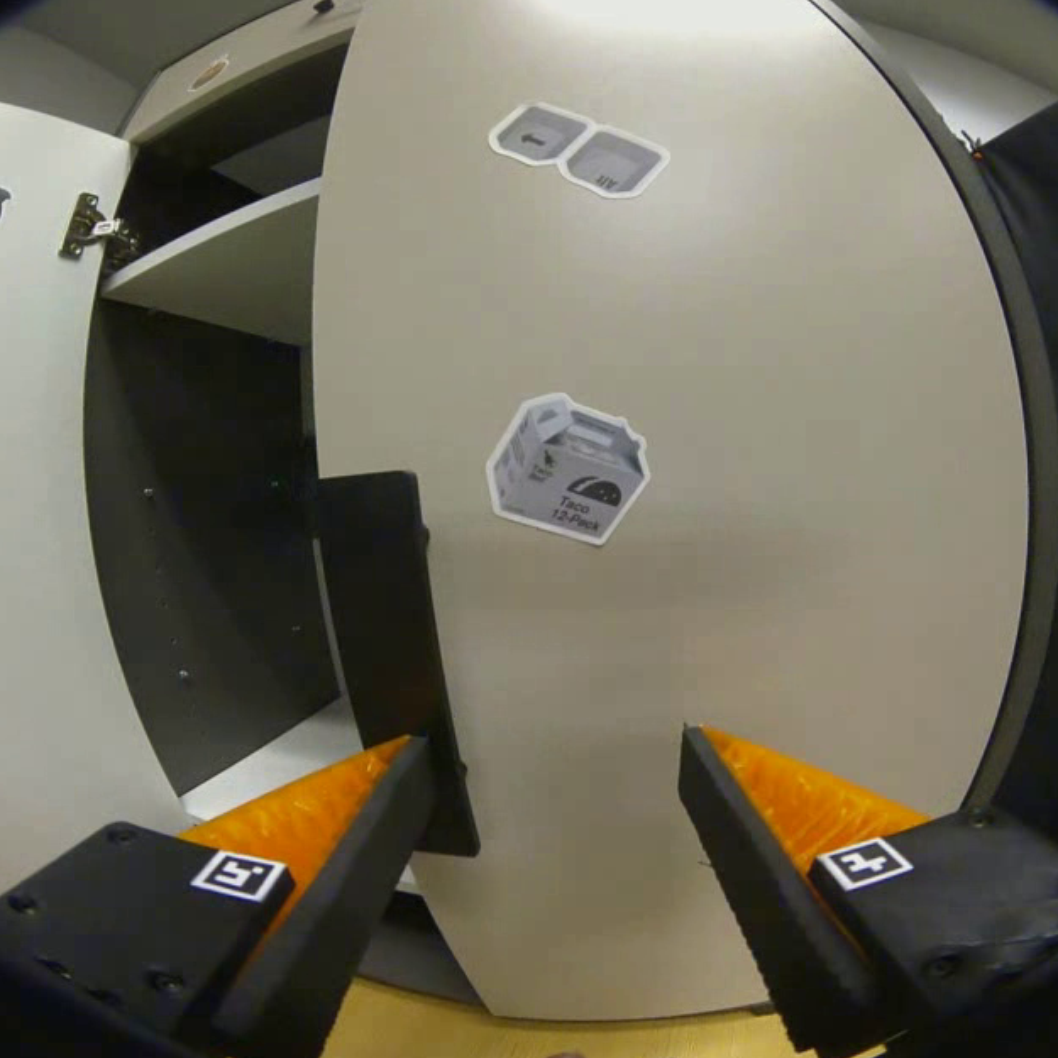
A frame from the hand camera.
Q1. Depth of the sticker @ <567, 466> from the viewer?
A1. around 15.6 centimetres

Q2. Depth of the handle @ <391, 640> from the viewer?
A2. around 13.6 centimetres

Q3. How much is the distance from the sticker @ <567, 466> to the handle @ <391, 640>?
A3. around 7.4 centimetres

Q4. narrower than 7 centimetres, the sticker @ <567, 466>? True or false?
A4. true

